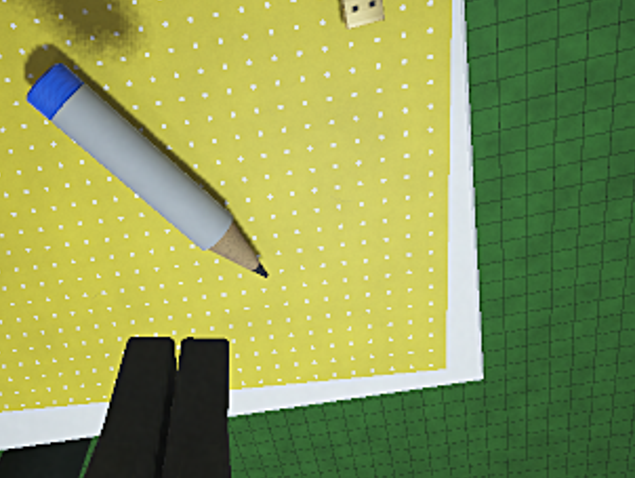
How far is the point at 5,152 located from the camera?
162 mm

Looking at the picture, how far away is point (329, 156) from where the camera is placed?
0.601 feet

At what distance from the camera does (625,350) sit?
1155mm

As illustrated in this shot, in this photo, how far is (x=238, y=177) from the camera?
18.2 centimetres

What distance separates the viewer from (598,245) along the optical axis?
3.319 feet

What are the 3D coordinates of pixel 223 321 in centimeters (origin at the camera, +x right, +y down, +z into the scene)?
(-4.4, 3.5, 21.6)

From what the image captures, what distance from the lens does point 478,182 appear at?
911mm

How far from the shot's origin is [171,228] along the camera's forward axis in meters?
0.189

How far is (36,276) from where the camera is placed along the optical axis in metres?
0.191

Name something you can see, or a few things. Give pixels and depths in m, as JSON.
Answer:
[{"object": "marker", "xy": [139, 165], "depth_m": 0.156}]
